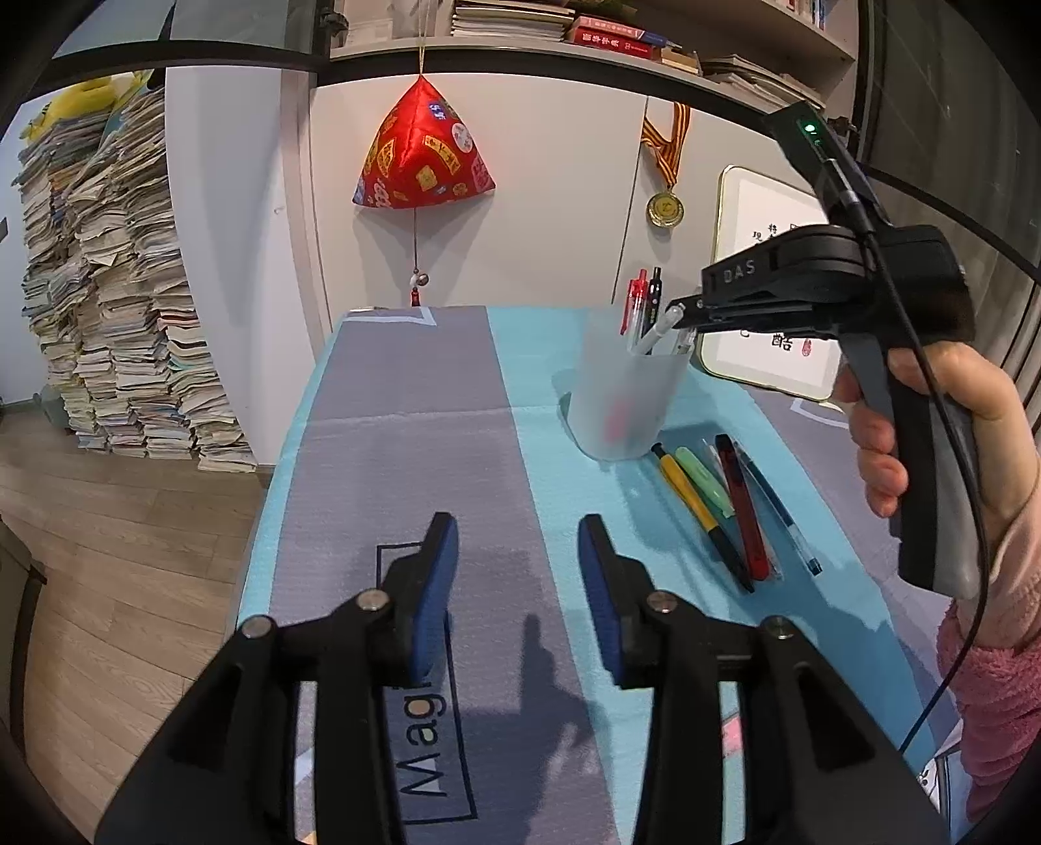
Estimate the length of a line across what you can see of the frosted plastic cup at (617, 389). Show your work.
Real size ~ 6.7 cm
Endpoints: (578, 373), (667, 409)
Size in pixels = sqrt((667 - 578)**2 + (409 - 373)**2) = 96 px
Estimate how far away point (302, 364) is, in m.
0.64
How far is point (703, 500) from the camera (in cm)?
26.8
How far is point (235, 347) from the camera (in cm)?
58.8
